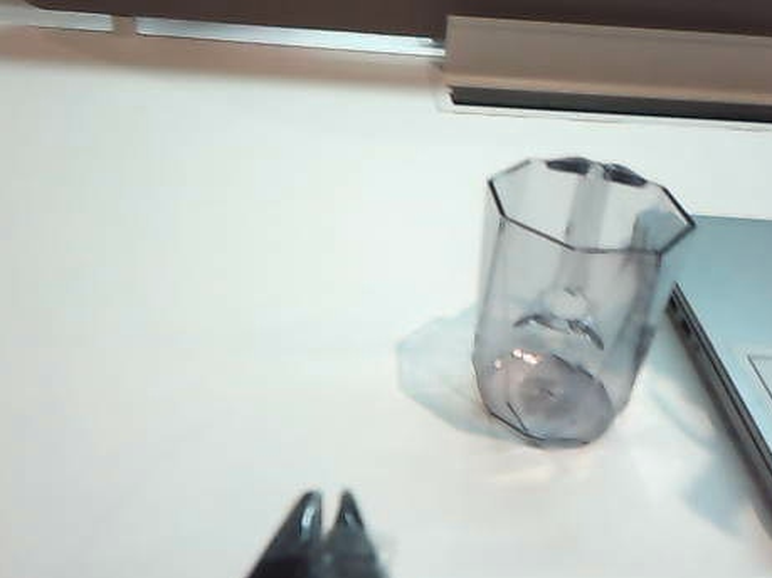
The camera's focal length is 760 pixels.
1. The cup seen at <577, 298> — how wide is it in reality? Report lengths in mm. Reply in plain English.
72 mm, roughly.
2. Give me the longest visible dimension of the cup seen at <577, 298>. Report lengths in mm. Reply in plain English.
Maybe 123 mm.
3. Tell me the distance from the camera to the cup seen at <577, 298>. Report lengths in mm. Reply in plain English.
About 287 mm.
